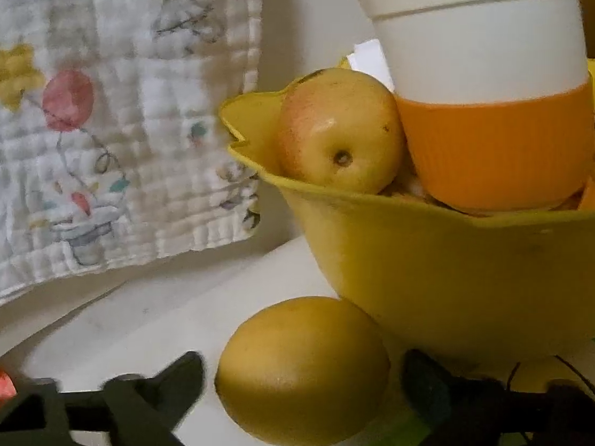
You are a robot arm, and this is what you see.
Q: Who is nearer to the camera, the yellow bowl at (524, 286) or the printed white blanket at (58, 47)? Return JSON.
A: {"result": "yellow bowl"}
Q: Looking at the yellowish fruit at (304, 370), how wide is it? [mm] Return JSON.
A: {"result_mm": 60}
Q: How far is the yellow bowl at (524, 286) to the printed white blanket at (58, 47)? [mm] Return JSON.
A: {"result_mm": 185}
